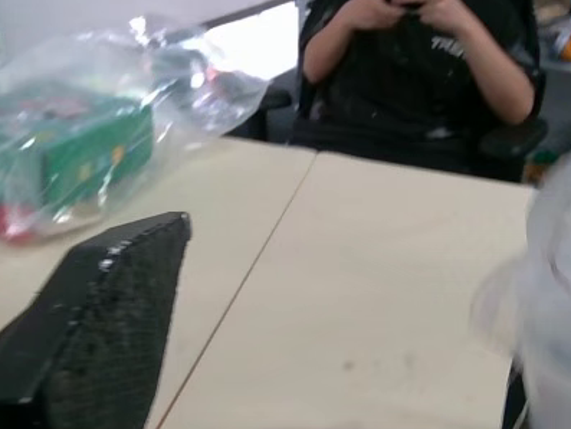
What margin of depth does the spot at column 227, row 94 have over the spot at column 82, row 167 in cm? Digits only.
14.2
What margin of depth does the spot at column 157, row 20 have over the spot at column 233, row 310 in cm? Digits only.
17.4
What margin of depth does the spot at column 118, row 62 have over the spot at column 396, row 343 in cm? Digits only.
17.7
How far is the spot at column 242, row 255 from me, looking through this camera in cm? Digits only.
51.1
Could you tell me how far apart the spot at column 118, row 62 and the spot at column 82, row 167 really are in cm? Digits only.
13.5
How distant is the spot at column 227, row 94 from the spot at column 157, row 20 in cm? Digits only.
11.0
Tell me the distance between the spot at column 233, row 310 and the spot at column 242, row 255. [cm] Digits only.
7.4
